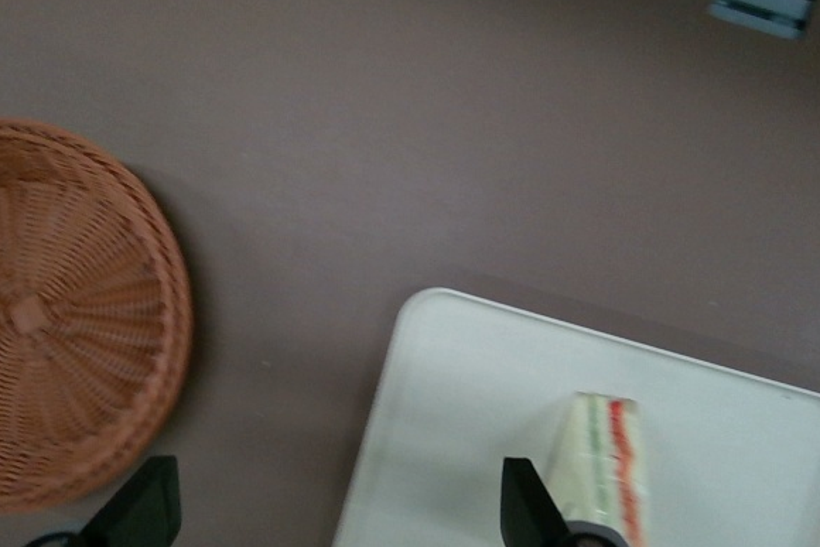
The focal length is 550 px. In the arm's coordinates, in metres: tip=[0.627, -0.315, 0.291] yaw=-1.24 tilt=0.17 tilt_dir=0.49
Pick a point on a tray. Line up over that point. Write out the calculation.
Tray: at (467, 410)
Where the gripper would land: (378, 353)
Error right in the image ~ 0.072 m
Error up in the image ~ -0.046 m
Image right, in the arm's axes = (cos(yaw), sin(yaw)) = (cos(-1.24), sin(-1.24)) = (0.325, -0.946)
Image up, in the arm's axes = (-sin(yaw), cos(yaw)) = (0.946, 0.325)
Move = error right * image right + error up * image up = 0.072 * (0.325, -0.946) + (-0.046) * (0.946, 0.325) = (-0.020, -0.083) m
New position = tip + move = (0.627, -0.315) + (-0.020, -0.083) = (0.607, -0.398) m
Length of the move = sqrt((-0.020)**2 + (-0.083)**2) = 0.085 m
Already lined up (within 0.02 m)? 0.085 >= 0.02, so no
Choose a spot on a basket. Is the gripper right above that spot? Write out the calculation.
Basket: at (28, 315)
Where the gripper would land: (378, 353)
Error right in the image ~ -0.283 m
Error up in the image ~ 0.034 m
Image right, in the arm's axes = (cos(yaw), sin(yaw)) = (cos(-1.24), sin(-1.24)) = (0.325, -0.946)
Image up, in the arm's axes = (-sin(yaw), cos(yaw)) = (0.946, 0.325)
Move = error right * image right + error up * image up = -0.283 * (0.325, -0.946) + 0.034 * (0.946, 0.325) = (-0.060, 0.279) m
New position = tip + move = (0.627, -0.315) + (-0.060, 0.279) = (0.567, -0.036) m
Length of the move = sqrt((-0.060)**2 + 0.279**2) = 0.285 m
Lined up (within 0.02 m)? 0.285 >= 0.02, so no
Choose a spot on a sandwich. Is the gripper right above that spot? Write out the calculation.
Sandwich: at (607, 472)
Where the gripper would land: (378, 353)
Error right in the image ~ 0.155 m
Error up in the image ~ -0.071 m
Image right, in the arm's axes = (cos(yaw), sin(yaw)) = (cos(-1.24), sin(-1.24)) = (0.325, -0.946)
Image up, in the arm's axes = (-sin(yaw), cos(yaw)) = (0.946, 0.325)
Move = error right * image right + error up * image up = 0.155 * (0.325, -0.946) + (-0.071) * (0.946, 0.325) = (-0.017, -0.170) m
New position = tip + move = (0.627, -0.315) + (-0.017, -0.170) = (0.610, -0.485) m
Length of the move = sqrt((-0.017)**2 + (-0.170)**2) = 0.171 m
Lined up (within 0.02 m)? 0.171 >= 0.02, so no
